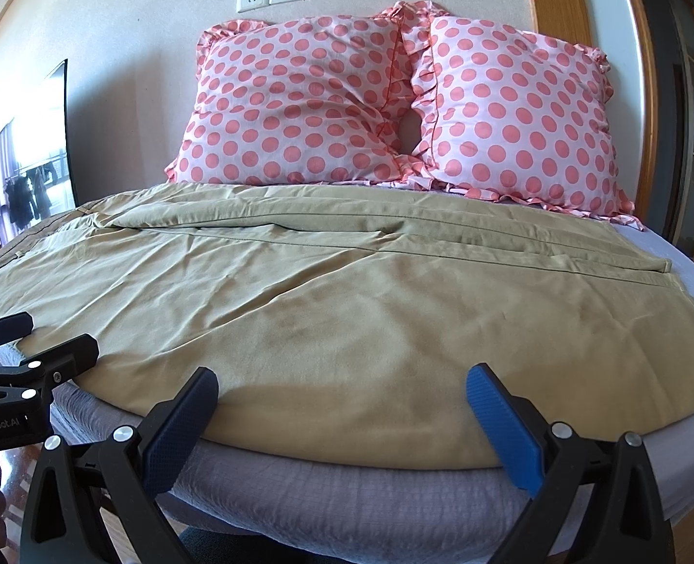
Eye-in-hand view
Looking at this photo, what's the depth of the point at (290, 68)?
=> Maybe 43.7 cm.
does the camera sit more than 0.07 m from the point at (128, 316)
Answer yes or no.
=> yes
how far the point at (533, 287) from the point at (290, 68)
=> Roughly 52.6 cm in a straight line.
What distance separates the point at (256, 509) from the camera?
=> 6.8 cm.
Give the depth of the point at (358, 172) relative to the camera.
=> It's about 44.8 cm away.
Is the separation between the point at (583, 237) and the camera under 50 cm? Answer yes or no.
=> yes
